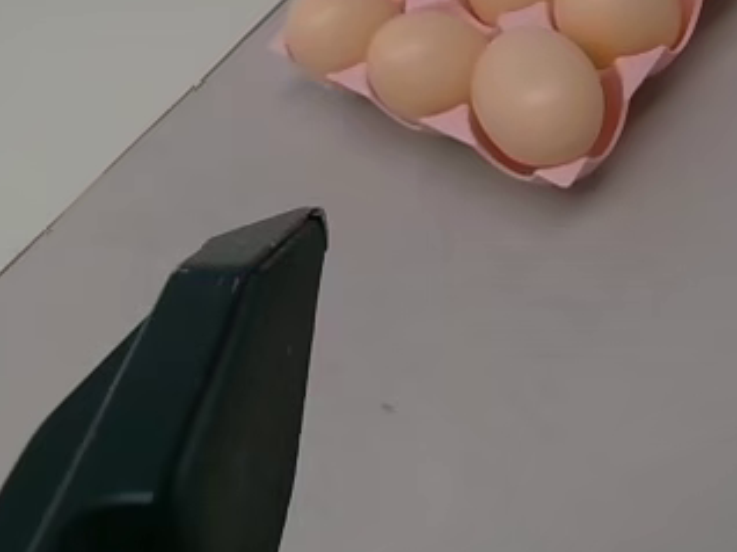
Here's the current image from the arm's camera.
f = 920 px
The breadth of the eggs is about 41 mm.
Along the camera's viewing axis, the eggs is 278 mm out.
